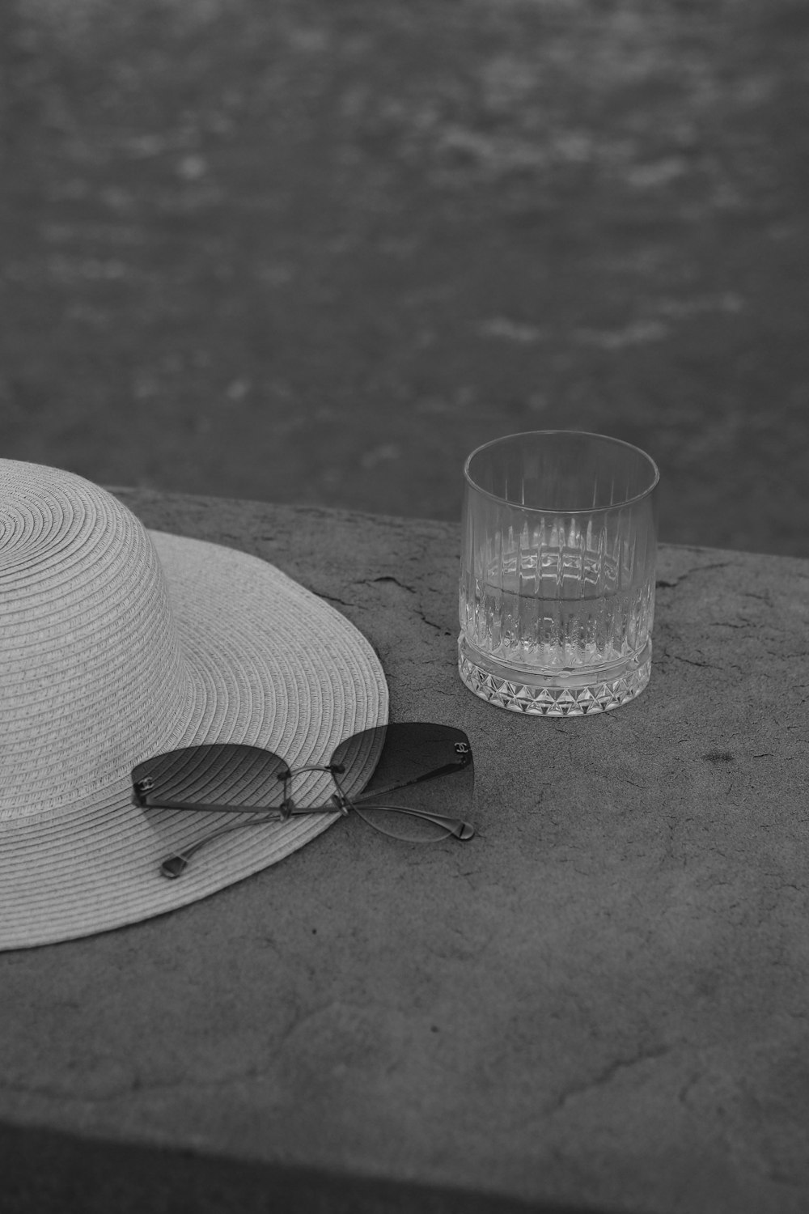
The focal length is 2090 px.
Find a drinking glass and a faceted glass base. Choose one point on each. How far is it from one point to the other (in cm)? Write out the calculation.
Drinking glass: pixel (558, 573), depth ≈ 91.7 cm
Faceted glass base: pixel (553, 685), depth ≈ 90.7 cm
Difference in the image plane ≈ 4.9 cm
Depth difference = 91.7 − 90.7 = 1.0 cm
Distance = √(difference in the image plane² + depth difference²) = √(4.9² + 1.0²) = 5.0 cm
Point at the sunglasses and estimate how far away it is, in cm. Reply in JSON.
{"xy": [266, 783], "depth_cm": 84.7}
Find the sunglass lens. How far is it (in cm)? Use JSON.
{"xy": [211, 778], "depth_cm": 84.4}
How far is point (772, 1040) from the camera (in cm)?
75.3
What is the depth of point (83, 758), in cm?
83.9
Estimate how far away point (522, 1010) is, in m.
0.764
